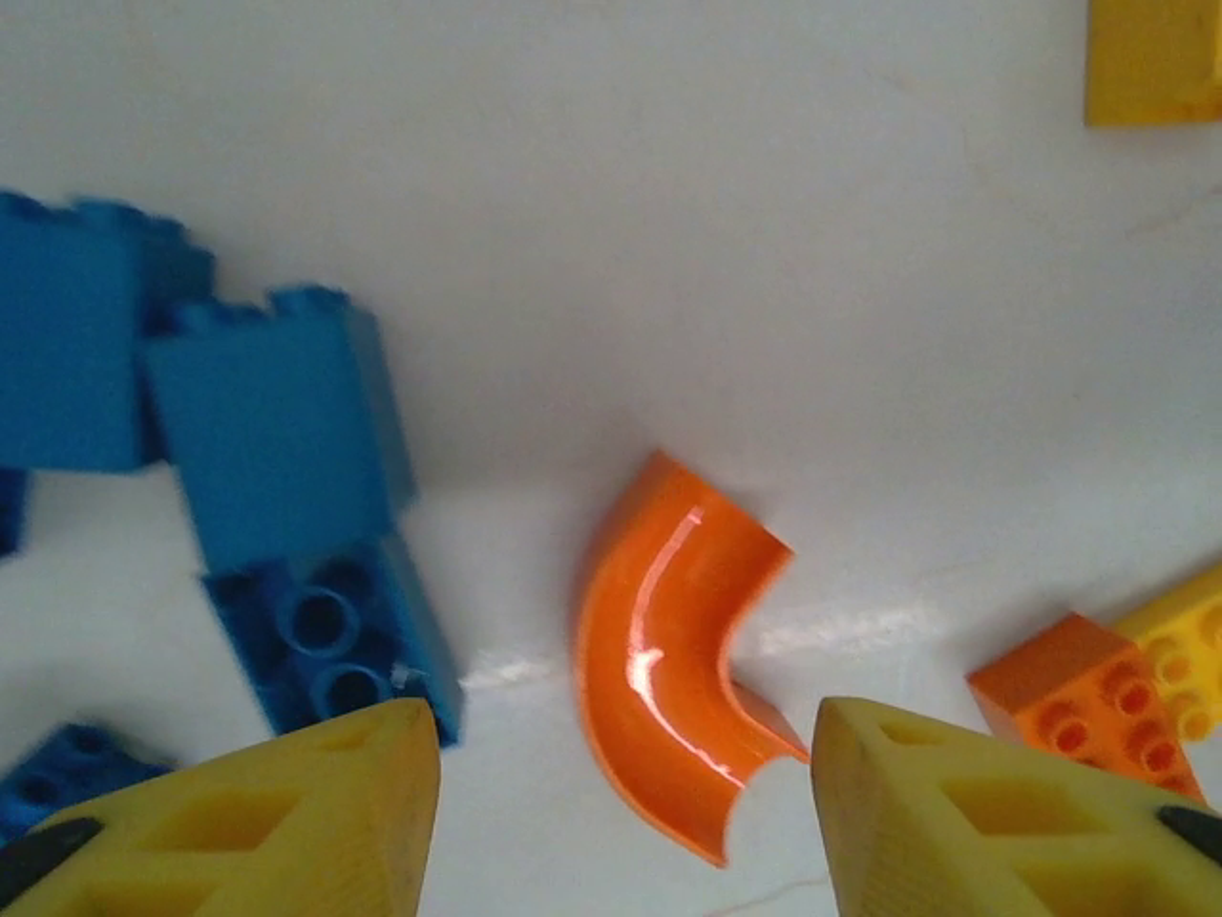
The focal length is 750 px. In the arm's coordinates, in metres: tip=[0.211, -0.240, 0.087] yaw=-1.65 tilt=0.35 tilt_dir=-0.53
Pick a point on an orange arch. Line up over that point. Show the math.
Orange arch: at (669, 669)
Going straight down, the gripper lands at: (579, 601)
Offset right in the picture ≈ 0.018 m
Offset up in the picture ≈ -0.016 m
Picture right, in the arm's axes = (cos(yaw), sin(yaw)) = (cos(-1.65), sin(-1.65)) = (-0.079, -0.997)
Picture up, in the arm's axes = (-sin(yaw), cos(yaw)) = (0.997, -0.079)
Move = offset right × picture right + offset up × picture up = 0.018 × (-0.079, -0.997) + (-0.016) × (0.997, -0.079) = (-0.017, -0.017) m
Target = tip + move = (0.211, -0.240) + (-0.017, -0.017) = (0.194, -0.257) m
Distance to move = √((-0.017)² + (-0.017)²) = 0.024 m
Already lined up (within 0.02 m)? 0.024 ≥ 0.02, so no
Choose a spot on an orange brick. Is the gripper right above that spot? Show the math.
Orange brick: at (1079, 698)
Going straight down, the gripper lands at: (579, 601)
Offset right in the picture ≈ 0.109 m
Offset up in the picture ≈ -0.028 m
Picture right, in the arm's axes = (cos(yaw), sin(yaw)) = (cos(-1.65), sin(-1.65)) = (-0.079, -0.997)
Picture up, in the arm's axes = (-sin(yaw), cos(yaw)) = (0.997, -0.079)
Move = offset right × picture right + offset up × picture up = 0.109 × (-0.079, -0.997) + (-0.028) × (0.997, -0.079) = (-0.037, -0.106) m
Target = tip + move = (0.211, -0.240) + (-0.037, -0.106) = (0.174, -0.346) m
Distance to move = √((-0.037)² + (-0.106)²) = 0.112 m
Lined up (within 0.02 m)? 0.112 ≥ 0.02, so no
